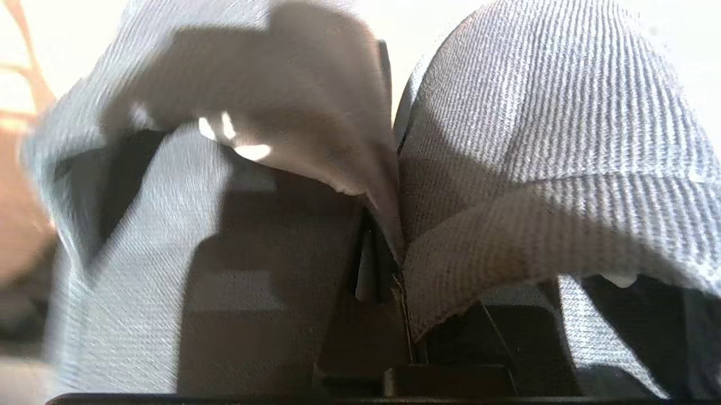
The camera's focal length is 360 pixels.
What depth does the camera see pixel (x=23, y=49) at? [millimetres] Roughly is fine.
415
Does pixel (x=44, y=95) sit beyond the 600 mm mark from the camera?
No.
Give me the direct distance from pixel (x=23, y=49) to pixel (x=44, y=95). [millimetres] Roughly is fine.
51
